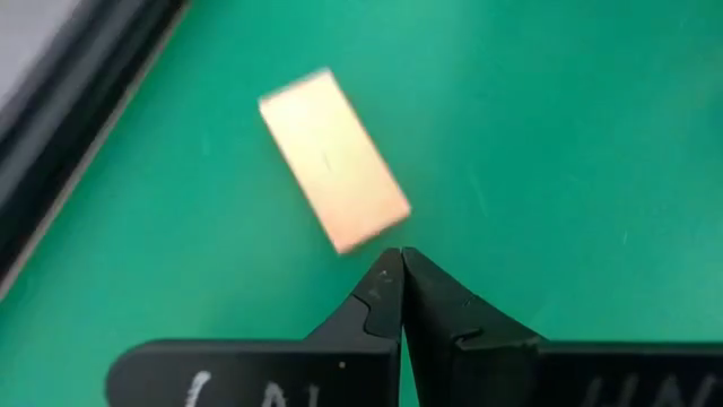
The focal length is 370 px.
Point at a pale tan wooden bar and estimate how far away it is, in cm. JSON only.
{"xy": [333, 158], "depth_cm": 13.0}
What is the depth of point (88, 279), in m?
0.13
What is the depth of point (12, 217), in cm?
12.1
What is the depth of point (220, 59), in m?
0.15
